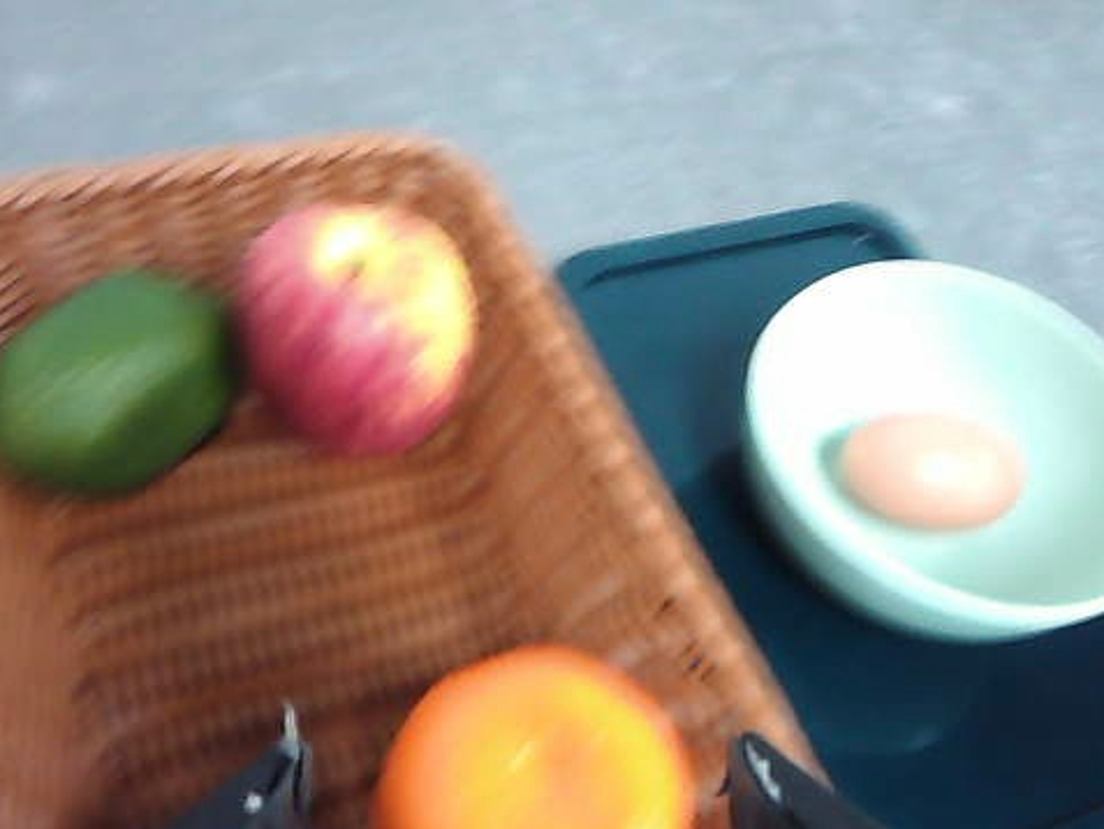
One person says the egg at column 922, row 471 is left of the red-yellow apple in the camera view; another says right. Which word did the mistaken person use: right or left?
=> left
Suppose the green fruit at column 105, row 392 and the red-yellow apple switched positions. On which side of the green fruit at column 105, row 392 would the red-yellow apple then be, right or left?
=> left
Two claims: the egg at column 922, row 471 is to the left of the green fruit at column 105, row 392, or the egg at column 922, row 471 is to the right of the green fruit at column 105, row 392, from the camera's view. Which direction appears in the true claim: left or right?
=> right
